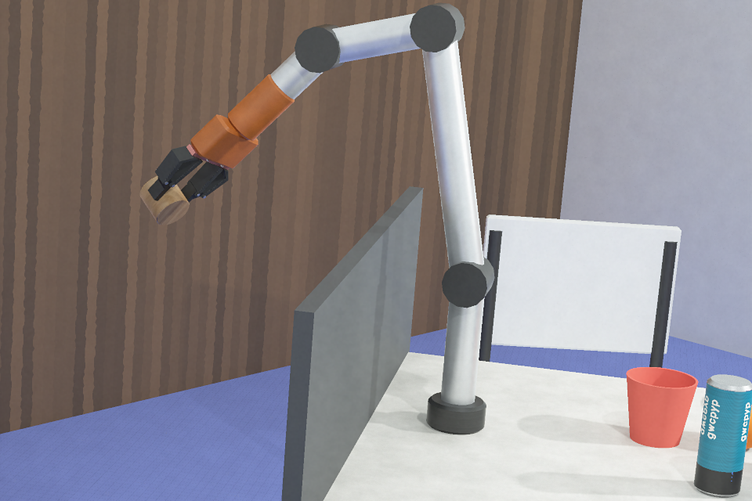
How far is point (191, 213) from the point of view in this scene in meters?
4.614

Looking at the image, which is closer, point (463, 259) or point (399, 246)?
point (463, 259)

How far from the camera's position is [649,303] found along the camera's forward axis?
3.397m

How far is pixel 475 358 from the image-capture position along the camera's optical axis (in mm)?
1941

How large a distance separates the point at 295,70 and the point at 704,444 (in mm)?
662

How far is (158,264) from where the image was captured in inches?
179.43

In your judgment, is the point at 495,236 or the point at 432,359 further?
the point at 495,236

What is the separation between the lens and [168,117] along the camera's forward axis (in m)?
4.473

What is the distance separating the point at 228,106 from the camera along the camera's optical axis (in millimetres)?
4639

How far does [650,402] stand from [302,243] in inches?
123.19

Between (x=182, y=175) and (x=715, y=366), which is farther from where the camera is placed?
(x=715, y=366)

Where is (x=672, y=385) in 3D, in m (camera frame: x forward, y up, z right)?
(2.001, -0.172, 0.378)

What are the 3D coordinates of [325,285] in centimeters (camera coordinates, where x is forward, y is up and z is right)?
(163.5, -3.6, -5.3)

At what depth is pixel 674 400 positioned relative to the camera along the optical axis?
192.9cm

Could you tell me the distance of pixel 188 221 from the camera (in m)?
4.611

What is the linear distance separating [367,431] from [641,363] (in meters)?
3.611

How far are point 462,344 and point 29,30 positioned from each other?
2.449 m
